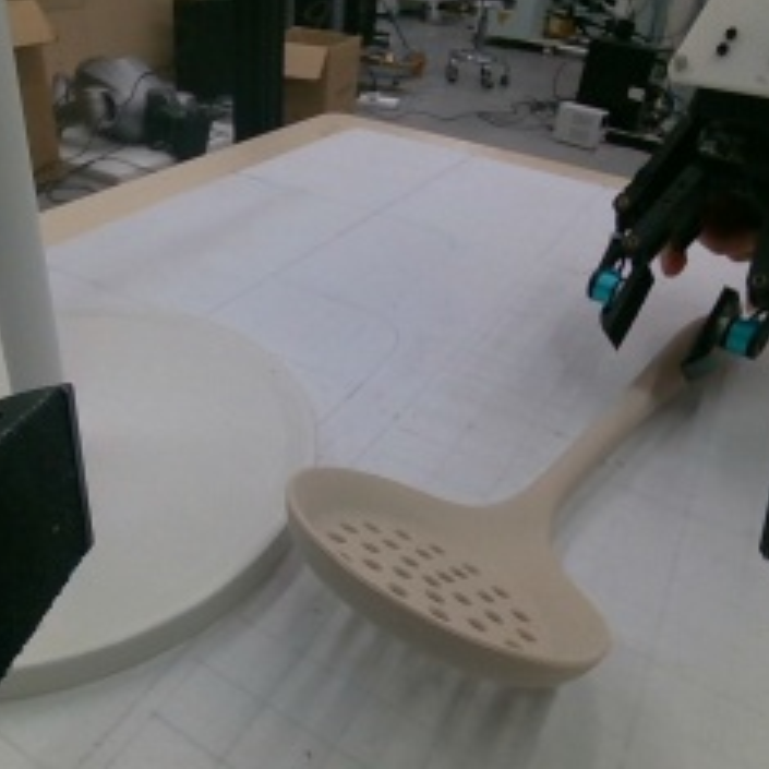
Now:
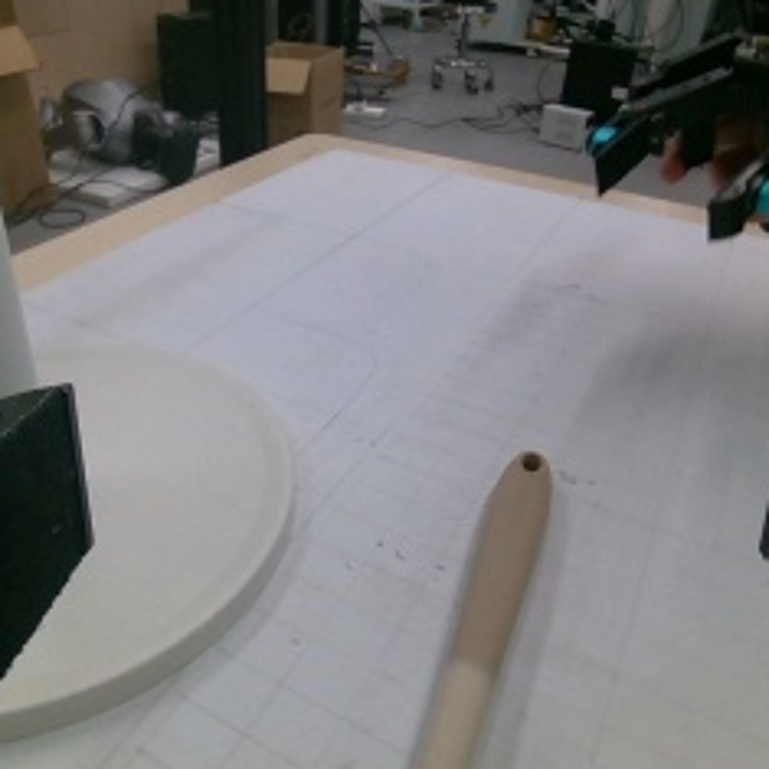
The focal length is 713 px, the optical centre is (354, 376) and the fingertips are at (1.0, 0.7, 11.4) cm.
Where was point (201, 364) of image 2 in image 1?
[221, 330]
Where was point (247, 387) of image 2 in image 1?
[268, 354]
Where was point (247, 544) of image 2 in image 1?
[267, 511]
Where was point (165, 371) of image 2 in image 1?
[184, 335]
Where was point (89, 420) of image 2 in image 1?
[107, 381]
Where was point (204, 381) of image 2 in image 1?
[224, 346]
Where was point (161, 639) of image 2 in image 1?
[178, 602]
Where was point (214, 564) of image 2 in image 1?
[233, 529]
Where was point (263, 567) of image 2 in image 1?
[283, 535]
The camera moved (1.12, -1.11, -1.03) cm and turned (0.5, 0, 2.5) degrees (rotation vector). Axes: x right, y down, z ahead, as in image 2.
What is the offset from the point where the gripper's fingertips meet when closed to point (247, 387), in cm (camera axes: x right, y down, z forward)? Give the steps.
Same point in image 1: (268, 354)
Lens distortion: small
With the camera's turn undone = (268, 354) rotated by (-0.5, 0, -2.5) degrees = (267, 364)
Disparity in y = 364 - 387 = -23 px
Pixels from centre = 364 - 376 = -12 px
Depth = (focal length * move down - pixels from centre * move ahead) / disparity = (713 * (-1.11) - (-12) * (-1.03)) / (-23) = (-791.43 - 12.36) / (-23) = -803.79 / (-23) = 34.9 cm
Right of the camera = (x - centre x) * depth / focal length = (247 - 354) * 34.9 / 713 = -5.2 cm
Down from the camera = (y - centre y) * depth / focal length = (387 - 376) * 34.9 / 713 = 0.5 cm
Offset = (right, down, depth) - fingertips = (-5.2, 0.5, 34.9) - (1.0, 0.7, 11.4) = (-6.2, -0.2, 23.5) cm
Between the fingers? no
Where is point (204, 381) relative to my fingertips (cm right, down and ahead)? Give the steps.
Same point in image 1: (224, 346)
Lens distortion: small
With the camera's turn undone = (224, 346) rotated by (-0.5, 0, -2.5) degrees = (223, 358)
Disparity in y = 358 - 381 = -23 px
Pixels from centre = 358 - 376 = -18 px
Depth = (focal length * move down - pixels from centre * move ahead) / disparity = (713 * (-1.11) - (-18) * (-1.03)) / (-23) = (-791.43 - 18.54) / (-23) = -809.97 / (-23) = 35.2 cm
Right of the camera = (x - centre x) * depth / focal length = (204 - 354) * 35.2 / 713 = -7.4 cm
Down from the camera = (y - centre y) * depth / focal length = (381 - 376) * 35.2 / 713 = 0.2 cm
Offset = (right, down, depth) - fingertips = (-7.4, 0.2, 35.2) - (1.0, 0.7, 11.4) = (-8.4, -0.5, 23.8) cm
Between the fingers? no
